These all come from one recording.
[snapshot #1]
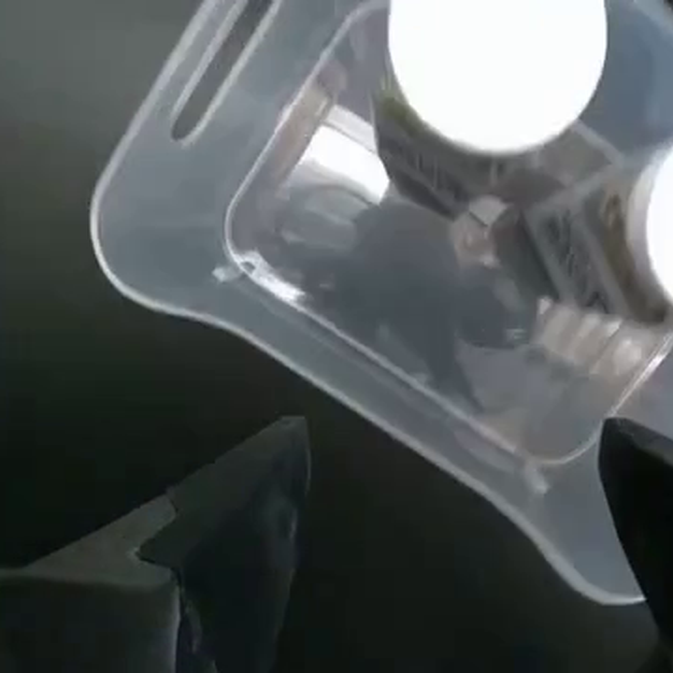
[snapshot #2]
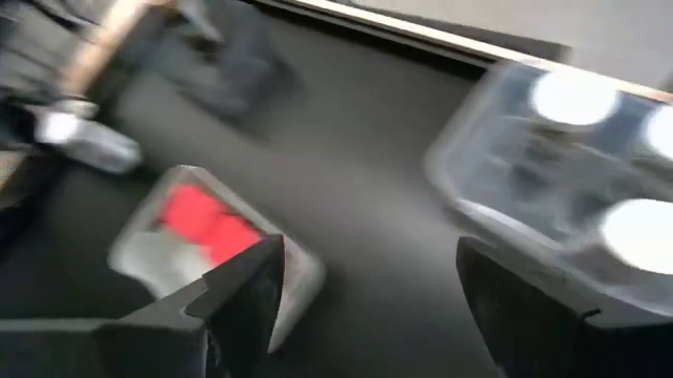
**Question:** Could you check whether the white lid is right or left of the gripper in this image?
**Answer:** Right

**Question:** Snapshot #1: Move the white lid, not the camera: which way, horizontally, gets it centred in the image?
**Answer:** Left

